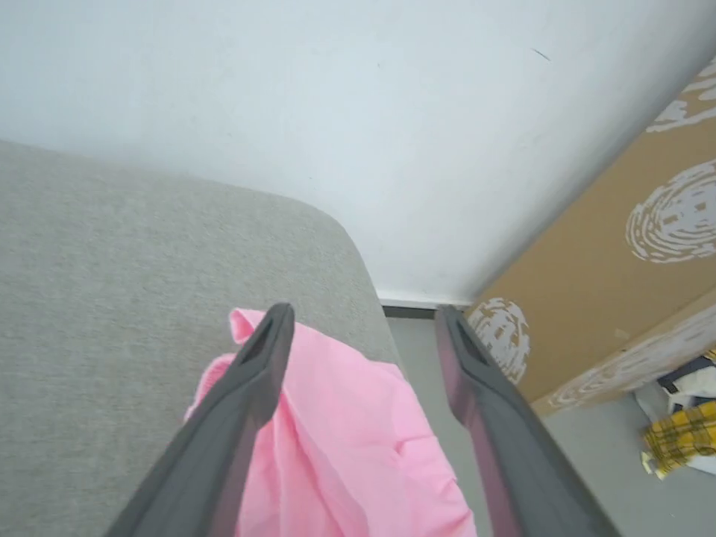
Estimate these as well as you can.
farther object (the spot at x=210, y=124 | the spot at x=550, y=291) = spot at x=550, y=291
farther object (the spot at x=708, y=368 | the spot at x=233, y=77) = spot at x=708, y=368
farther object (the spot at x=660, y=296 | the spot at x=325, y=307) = spot at x=660, y=296
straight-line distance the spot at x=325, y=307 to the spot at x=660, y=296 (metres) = 0.499
